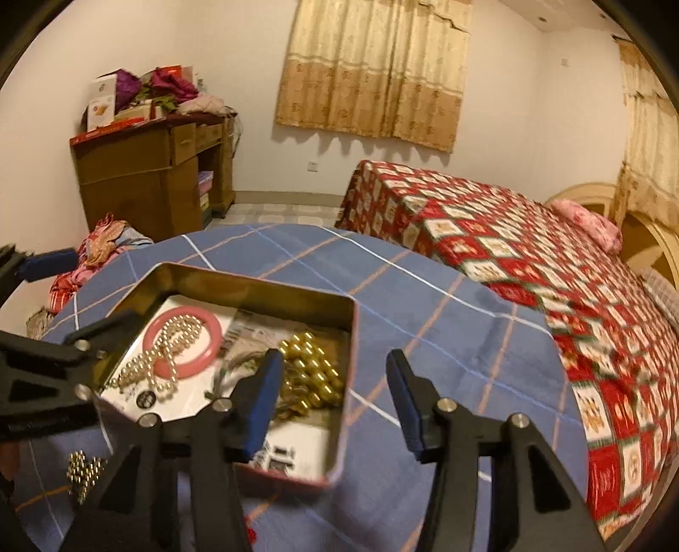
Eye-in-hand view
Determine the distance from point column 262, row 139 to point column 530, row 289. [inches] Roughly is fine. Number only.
83
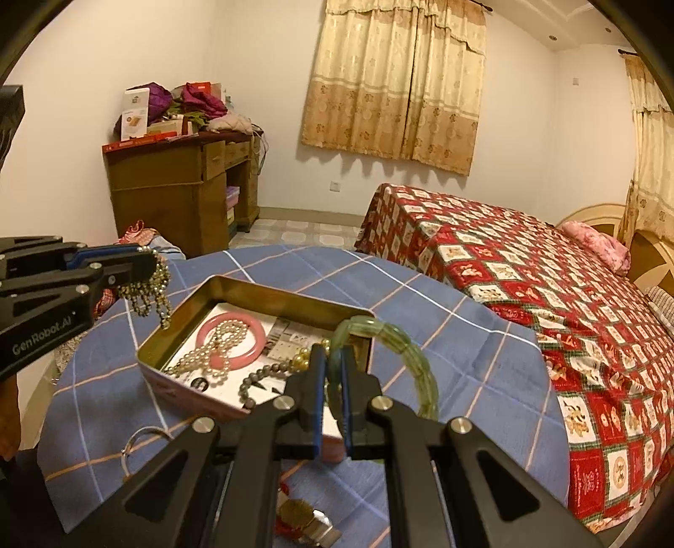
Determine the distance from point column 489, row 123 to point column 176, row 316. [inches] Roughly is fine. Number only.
106
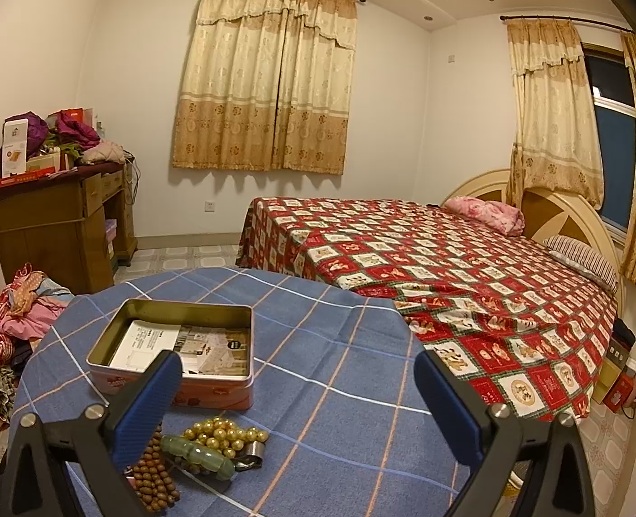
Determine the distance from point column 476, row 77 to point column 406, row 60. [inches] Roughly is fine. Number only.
32
